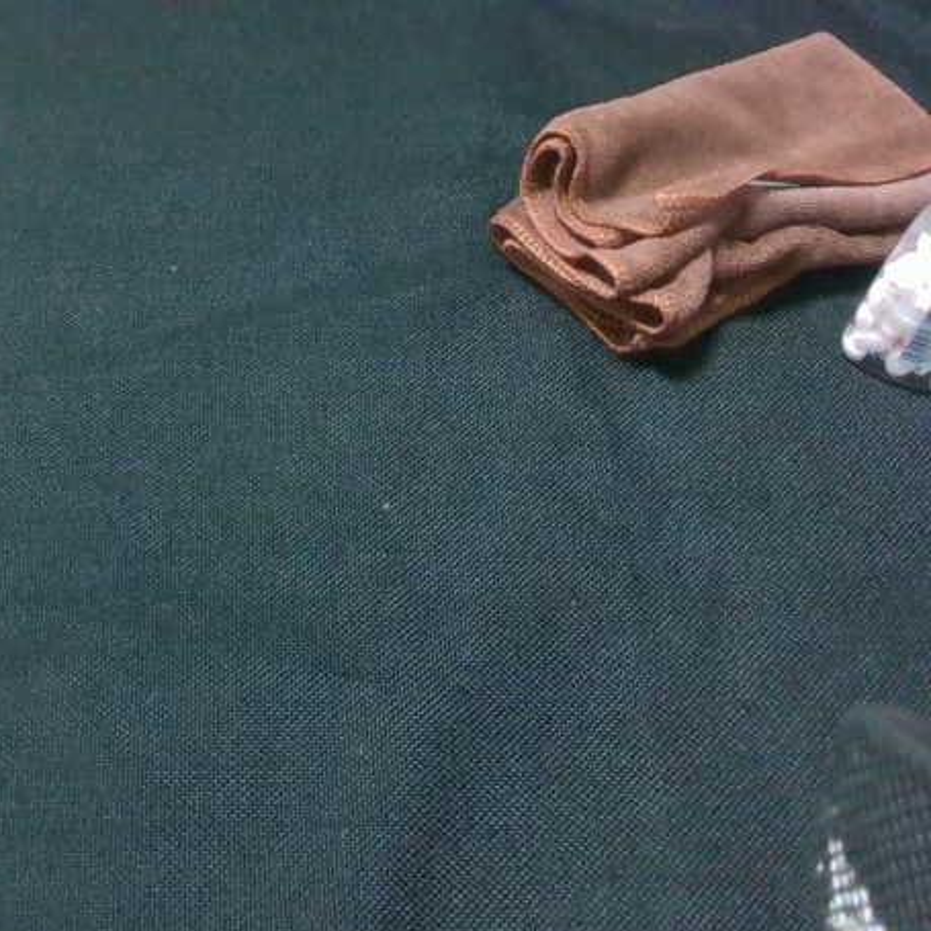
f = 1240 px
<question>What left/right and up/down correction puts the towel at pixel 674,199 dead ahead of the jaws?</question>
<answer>Move the gripper 0.132 m to the right and 0.002 m up.</answer>
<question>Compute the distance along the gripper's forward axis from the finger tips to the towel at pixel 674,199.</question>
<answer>Approximately 0.333 m.</answer>
